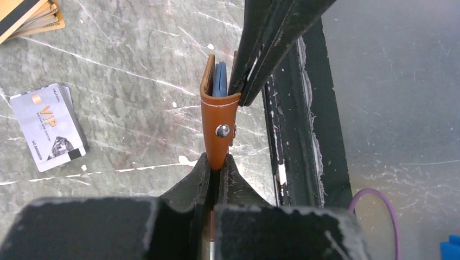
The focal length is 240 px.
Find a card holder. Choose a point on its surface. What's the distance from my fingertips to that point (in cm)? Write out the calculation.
Where the fingertips would meet: at (219, 158), depth ≈ 14.9 cm
Card holder: at (219, 108), depth ≈ 9.9 cm
Forward = object depth − fingertip depth = 9.9 − 14.9 = -5.0 cm
Right of the fingertips ≈ 0.2 cm
Down from the fingertips ≈ -2.7 cm
Total distance = √(forward² + right² + down²) = √((-5.0)² + 0.2² + (-2.7)²) = 5.7 cm
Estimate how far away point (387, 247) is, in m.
0.371
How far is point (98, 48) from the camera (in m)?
0.323
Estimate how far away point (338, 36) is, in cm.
40.8
